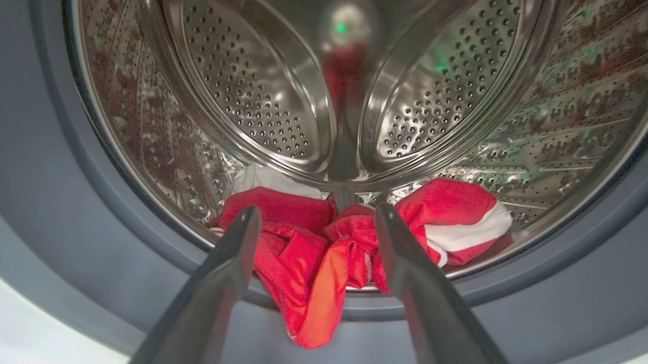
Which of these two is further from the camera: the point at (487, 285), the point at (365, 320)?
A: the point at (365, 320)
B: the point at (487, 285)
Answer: A
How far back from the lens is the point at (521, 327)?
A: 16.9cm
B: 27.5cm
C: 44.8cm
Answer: A
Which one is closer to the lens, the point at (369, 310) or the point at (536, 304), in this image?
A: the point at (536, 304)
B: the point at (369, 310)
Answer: A
